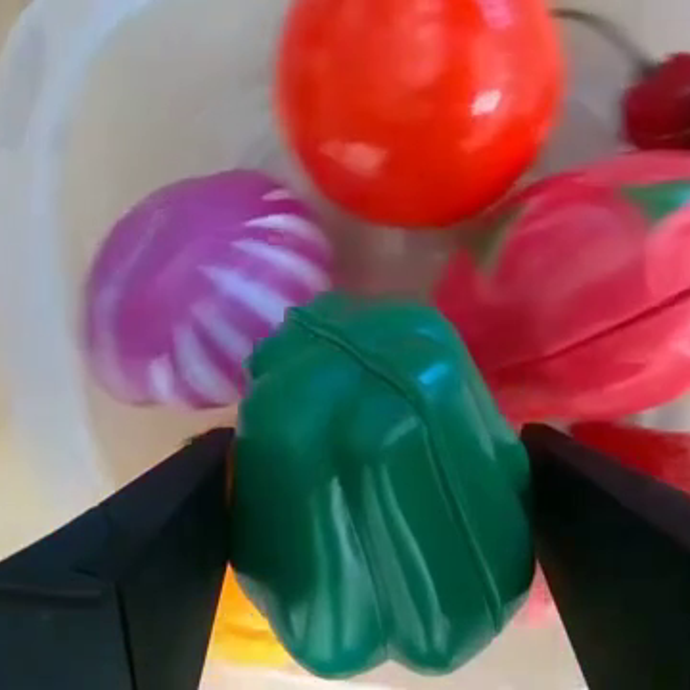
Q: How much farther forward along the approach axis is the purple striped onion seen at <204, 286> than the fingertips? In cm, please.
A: 1.7cm
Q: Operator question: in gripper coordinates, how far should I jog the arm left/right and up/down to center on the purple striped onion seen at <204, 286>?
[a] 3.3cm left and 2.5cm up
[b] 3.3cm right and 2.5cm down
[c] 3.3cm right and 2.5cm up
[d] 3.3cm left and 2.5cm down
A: [a] 3.3cm left and 2.5cm up
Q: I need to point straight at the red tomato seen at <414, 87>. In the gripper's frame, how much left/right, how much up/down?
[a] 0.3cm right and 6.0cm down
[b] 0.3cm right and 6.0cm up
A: [b] 0.3cm right and 6.0cm up
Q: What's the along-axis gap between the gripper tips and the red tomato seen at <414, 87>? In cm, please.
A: 1.1cm
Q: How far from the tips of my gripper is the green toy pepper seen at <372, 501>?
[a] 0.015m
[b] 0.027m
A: [b] 0.027m
